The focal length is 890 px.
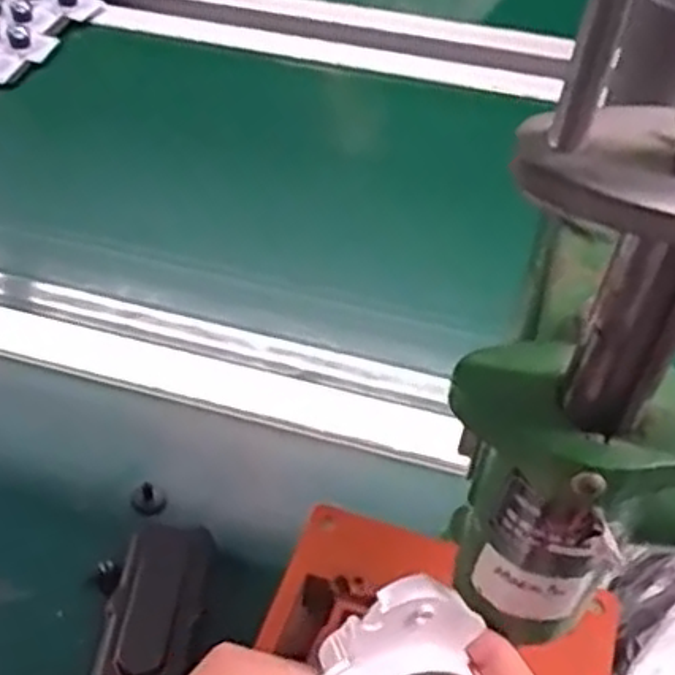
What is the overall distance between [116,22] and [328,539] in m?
0.664

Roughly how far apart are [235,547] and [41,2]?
2.087ft

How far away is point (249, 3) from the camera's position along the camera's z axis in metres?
0.957

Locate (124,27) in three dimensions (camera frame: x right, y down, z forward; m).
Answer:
(-0.214, -0.305, 0.899)

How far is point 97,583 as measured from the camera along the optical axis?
0.462 m

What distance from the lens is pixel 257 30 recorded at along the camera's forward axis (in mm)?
932

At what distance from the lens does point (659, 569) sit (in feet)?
1.464

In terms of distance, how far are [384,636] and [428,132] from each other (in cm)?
86.7

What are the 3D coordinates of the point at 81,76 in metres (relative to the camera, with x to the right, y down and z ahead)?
(-0.248, -0.249, 0.864)

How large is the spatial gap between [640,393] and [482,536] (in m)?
0.075

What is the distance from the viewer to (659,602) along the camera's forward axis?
1.409 ft

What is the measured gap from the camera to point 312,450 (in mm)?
546

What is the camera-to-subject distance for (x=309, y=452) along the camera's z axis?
54.4 cm

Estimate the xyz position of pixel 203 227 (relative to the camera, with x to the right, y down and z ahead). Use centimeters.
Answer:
(-16.9, -13.4, 111.2)

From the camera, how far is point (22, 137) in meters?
0.930

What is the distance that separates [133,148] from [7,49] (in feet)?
0.599

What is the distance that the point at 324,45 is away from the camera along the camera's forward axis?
94.6cm
